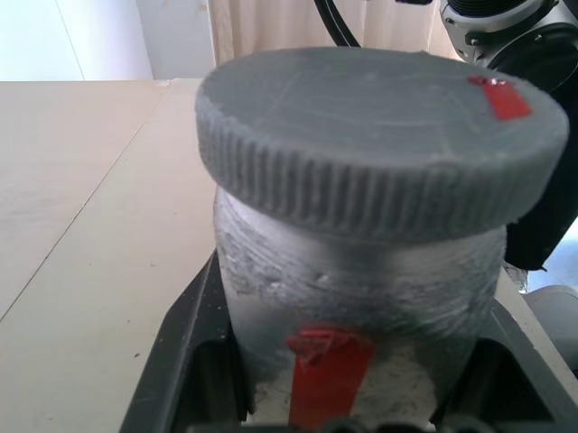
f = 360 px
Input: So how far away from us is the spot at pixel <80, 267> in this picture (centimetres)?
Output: About 28.1 centimetres.
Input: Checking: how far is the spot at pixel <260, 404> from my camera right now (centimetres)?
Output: About 6.5 centimetres.
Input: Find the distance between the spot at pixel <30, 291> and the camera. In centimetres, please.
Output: About 26.2 centimetres.
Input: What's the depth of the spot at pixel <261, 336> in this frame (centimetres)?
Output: About 5.9 centimetres.
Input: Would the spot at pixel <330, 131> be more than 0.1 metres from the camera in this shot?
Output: Nope.
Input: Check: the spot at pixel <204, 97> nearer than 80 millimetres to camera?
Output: Yep.
